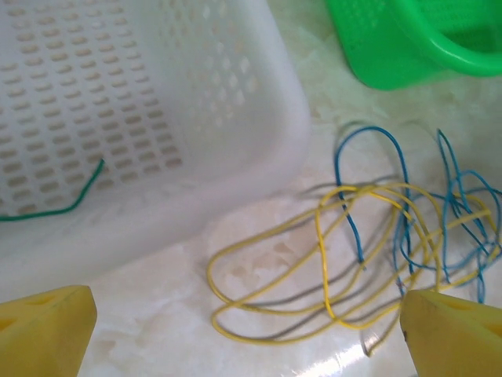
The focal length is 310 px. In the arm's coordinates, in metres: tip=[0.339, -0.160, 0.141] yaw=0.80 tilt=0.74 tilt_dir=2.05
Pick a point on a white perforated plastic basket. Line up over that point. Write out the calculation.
White perforated plastic basket: pixel (236, 118)
Going straight down, the gripper lands at: (195, 283)
Gap right in the image ≈ 0.008 m
Gap up in the image ≈ 0.089 m
Image right, in the arm's axes = (cos(yaw), sin(yaw)) = (cos(0.80), sin(0.80)) = (0.697, 0.717)
Image up, in the arm's axes = (-sin(yaw), cos(yaw)) = (-0.717, 0.697)
Move = gap right × image right + gap up × image up = 0.008 × (0.697, 0.717) + 0.089 × (-0.717, 0.697) = (-0.058, 0.068) m
New position = tip + move = (0.339, -0.160) + (-0.058, 0.068) = (0.281, -0.092) m
Length of the move = √((-0.058)² + 0.068²) = 0.089 m
Lined up before moving (within 0.02 m)? 0.089 ≥ 0.02, so no
